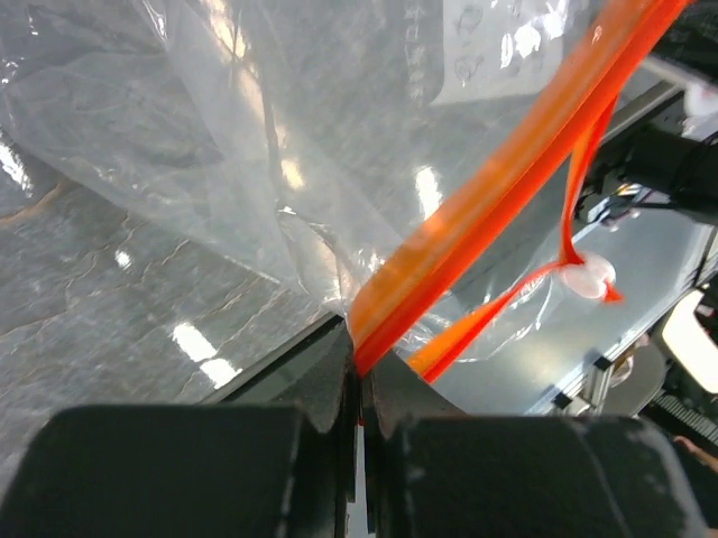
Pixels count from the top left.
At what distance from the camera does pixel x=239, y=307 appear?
Roughly 12.1 inches
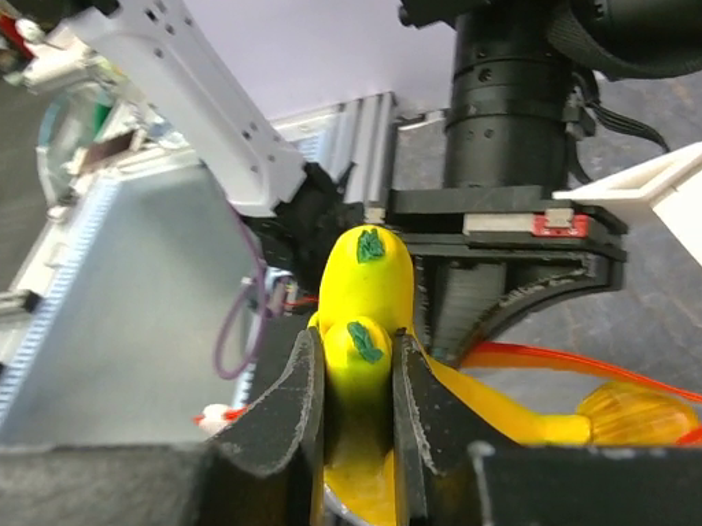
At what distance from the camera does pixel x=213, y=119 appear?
Roughly 15.9 inches
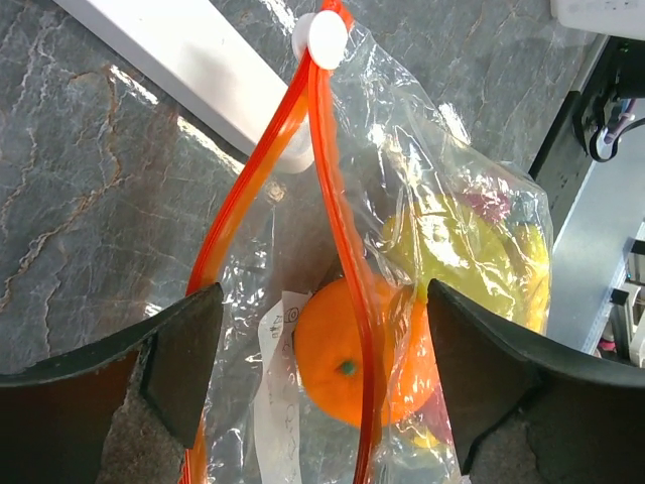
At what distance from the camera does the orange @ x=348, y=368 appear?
Roughly 7.4 inches
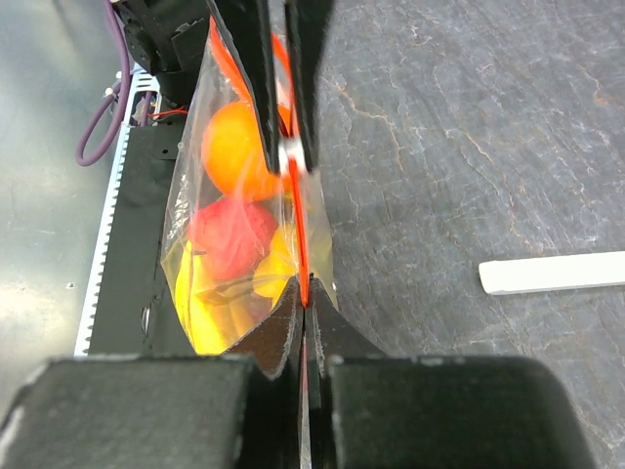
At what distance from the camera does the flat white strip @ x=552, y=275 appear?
Roughly 14.1 inches
